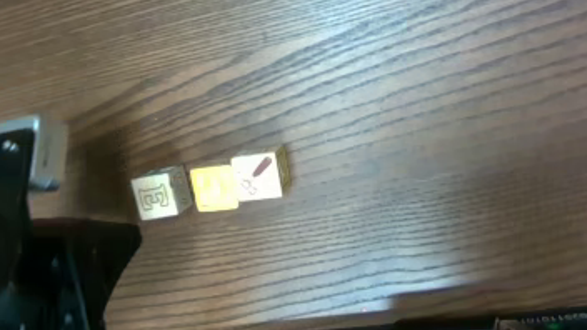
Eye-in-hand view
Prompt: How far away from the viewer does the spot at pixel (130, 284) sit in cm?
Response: 42.1

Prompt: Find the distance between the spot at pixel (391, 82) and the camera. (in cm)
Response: 35.3

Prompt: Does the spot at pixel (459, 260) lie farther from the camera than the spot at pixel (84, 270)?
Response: yes

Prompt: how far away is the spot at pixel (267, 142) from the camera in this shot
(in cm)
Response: 37.7

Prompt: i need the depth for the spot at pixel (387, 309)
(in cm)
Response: 38.3

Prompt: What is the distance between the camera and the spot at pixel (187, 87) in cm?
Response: 38.1

